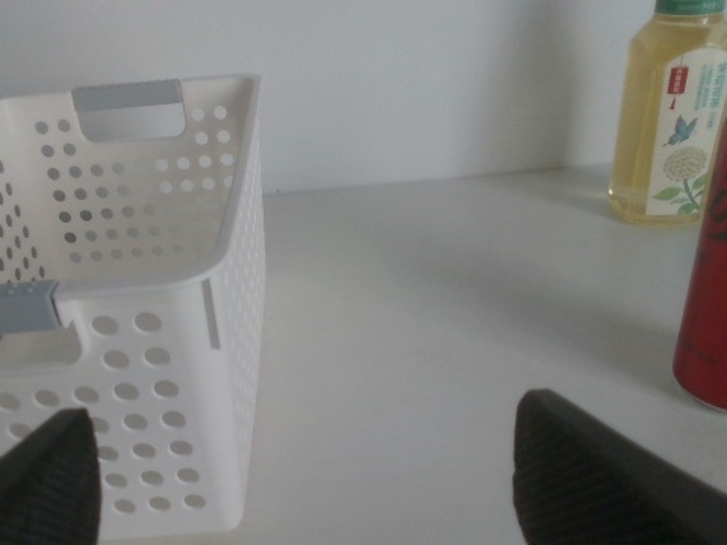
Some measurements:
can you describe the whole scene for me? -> a white plastic basket with round holes and grey handles sits on the left of a plain white surface against a pale wall. over on the right there's a bottle of yellowish liquid near the wall and a shiny red cylinder cut off by the edge of the frame. two dark, blurry gripper fingers poke in at the bottom.
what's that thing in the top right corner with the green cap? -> it's a clear plastic bottle of pale yellow liquid with a picture label on it.
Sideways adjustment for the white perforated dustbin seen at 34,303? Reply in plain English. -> About 8.8 cm left, I think.
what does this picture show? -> a white perforated basket on the left of a pale surface, with a drink bottle and part of a red cylindrical object on the right.
